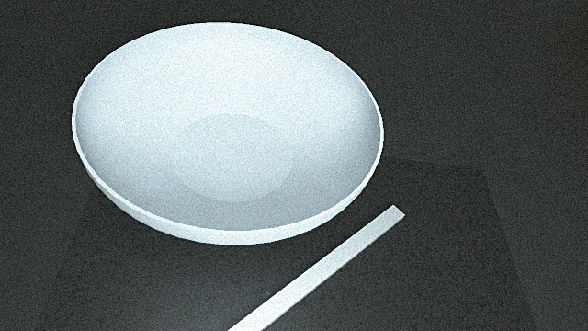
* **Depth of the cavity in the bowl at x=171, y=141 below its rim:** 5.3 cm
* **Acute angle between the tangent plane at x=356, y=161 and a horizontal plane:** 45 degrees
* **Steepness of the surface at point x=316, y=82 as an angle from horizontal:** 46 degrees
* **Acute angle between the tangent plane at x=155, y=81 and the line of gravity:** 55 degrees
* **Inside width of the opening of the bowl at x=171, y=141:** 21.9 cm
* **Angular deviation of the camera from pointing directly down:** 42 degrees
